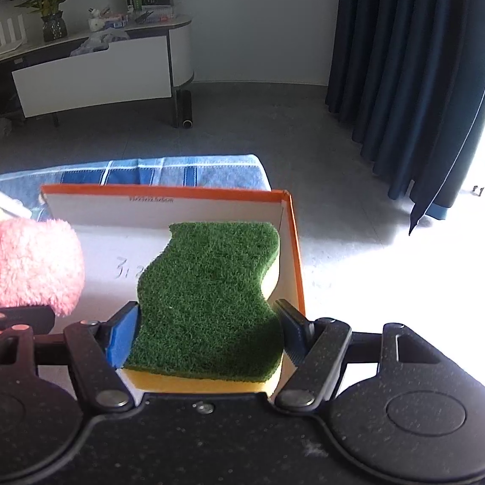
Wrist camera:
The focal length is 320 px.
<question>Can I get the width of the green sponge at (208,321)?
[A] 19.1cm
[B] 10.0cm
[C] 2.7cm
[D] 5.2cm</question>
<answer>[D]</answer>
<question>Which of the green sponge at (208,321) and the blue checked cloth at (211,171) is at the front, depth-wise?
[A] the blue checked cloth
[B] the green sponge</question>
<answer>[B]</answer>
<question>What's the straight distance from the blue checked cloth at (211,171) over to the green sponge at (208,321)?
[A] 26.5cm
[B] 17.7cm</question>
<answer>[A]</answer>
